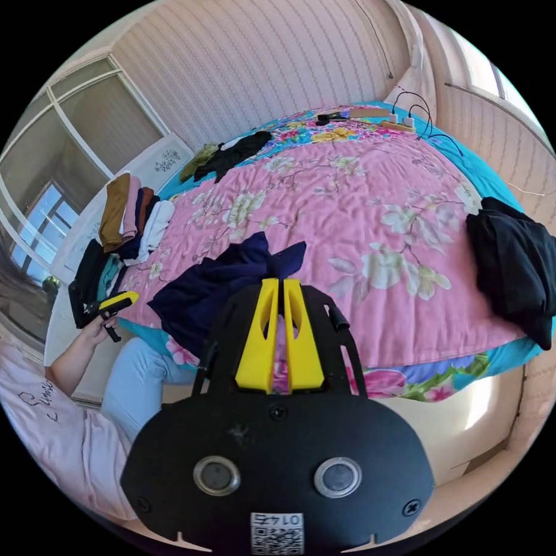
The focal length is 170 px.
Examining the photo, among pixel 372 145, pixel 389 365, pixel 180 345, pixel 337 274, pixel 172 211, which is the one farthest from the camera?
pixel 172 211

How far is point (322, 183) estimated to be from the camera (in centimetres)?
43.7

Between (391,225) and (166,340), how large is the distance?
64.5 cm

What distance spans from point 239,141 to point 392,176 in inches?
44.79

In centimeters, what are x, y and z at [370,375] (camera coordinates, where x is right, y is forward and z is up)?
(14.1, 21.0, -14.6)

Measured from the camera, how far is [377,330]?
8.84 inches

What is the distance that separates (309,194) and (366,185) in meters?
0.156

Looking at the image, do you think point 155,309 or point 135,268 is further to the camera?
point 135,268

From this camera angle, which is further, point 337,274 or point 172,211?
point 172,211

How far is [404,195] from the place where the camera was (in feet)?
1.048

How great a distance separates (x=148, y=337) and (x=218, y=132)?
6.791 ft

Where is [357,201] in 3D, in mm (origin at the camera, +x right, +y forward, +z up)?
(190, 360, 184)

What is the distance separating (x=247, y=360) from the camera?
6.6 centimetres

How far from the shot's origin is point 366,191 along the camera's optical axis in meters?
0.367

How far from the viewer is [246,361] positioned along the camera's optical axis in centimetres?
6.6

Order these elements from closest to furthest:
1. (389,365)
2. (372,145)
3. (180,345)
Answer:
(389,365) < (180,345) < (372,145)

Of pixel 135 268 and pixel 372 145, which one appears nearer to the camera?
pixel 372 145

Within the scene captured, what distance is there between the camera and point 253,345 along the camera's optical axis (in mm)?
72

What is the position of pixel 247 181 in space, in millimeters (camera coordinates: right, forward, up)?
(-120, 613, 386)

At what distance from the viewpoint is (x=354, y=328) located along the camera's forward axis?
240 millimetres

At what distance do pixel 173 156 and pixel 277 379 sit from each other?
2.218 metres

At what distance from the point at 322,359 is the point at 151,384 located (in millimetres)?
607

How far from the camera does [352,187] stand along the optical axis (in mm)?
391
